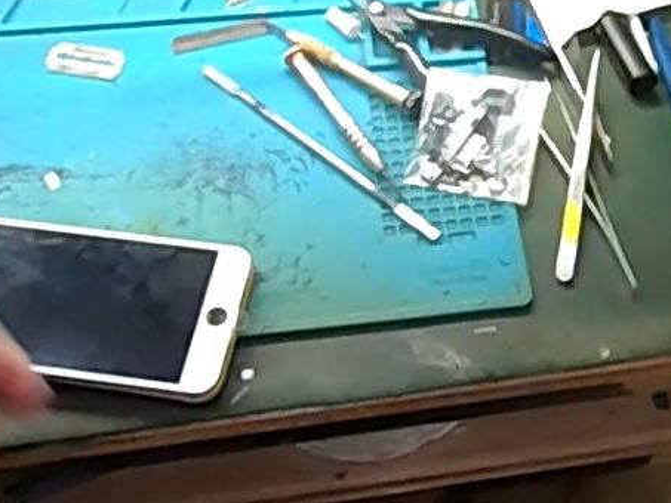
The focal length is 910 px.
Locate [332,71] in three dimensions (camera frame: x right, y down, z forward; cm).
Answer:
(-0.1, -10.3, 51.8)

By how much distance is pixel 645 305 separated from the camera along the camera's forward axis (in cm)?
43.5

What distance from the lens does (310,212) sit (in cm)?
47.6

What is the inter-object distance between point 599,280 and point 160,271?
21.5cm

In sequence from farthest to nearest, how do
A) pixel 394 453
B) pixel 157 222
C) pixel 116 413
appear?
pixel 394 453, pixel 157 222, pixel 116 413

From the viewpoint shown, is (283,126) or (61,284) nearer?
(61,284)

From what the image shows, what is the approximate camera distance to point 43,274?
1.490ft

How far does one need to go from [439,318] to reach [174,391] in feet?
0.416

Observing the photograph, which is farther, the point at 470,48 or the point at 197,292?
the point at 470,48

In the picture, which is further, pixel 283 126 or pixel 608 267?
pixel 283 126

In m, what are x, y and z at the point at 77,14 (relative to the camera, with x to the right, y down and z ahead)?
(-0.151, -0.141, 0.552)

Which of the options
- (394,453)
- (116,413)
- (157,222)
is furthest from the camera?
(394,453)

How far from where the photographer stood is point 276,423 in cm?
43.1

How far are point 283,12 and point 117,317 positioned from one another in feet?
0.698

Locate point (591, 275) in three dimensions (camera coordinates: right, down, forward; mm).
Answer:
(128, 12, 445)

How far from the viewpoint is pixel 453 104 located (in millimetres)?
484

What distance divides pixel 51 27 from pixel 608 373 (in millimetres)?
372

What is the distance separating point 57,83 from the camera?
1.737ft

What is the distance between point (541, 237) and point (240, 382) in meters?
0.164

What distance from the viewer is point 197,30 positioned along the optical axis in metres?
0.544

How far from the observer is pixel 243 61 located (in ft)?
1.734

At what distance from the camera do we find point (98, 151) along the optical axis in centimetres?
50.4

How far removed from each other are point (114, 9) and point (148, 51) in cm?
3.7
